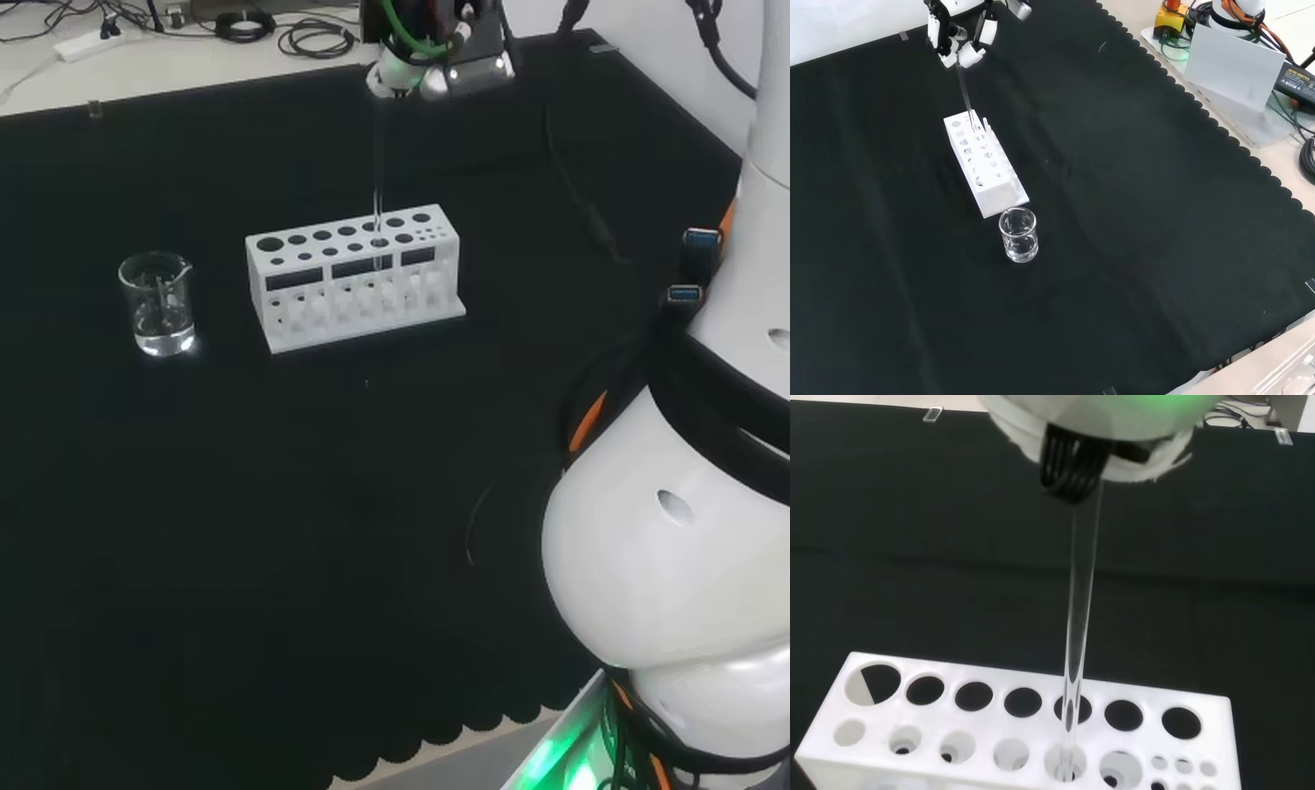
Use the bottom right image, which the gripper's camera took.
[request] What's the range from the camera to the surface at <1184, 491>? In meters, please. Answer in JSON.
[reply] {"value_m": 0.604}
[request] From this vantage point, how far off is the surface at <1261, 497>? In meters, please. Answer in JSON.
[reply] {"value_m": 0.594}
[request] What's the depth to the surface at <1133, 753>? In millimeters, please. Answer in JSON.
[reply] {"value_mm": 263}
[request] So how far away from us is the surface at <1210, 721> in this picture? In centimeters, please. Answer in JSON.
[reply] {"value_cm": 27.7}
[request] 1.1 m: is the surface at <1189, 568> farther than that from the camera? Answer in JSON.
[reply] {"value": false}
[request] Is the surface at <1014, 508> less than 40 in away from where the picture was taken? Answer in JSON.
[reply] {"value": true}
